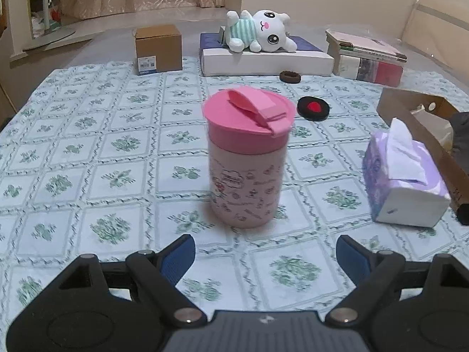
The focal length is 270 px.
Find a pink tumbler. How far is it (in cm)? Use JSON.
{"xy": [250, 122], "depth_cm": 23.0}
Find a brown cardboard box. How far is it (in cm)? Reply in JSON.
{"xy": [159, 43], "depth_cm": 57.8}
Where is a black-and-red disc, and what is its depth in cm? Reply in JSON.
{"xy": [311, 108], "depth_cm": 52.7}
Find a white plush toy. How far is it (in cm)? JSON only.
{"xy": [262, 32], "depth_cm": 60.1}
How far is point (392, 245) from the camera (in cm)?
30.1
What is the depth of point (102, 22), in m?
1.367
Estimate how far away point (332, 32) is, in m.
0.767
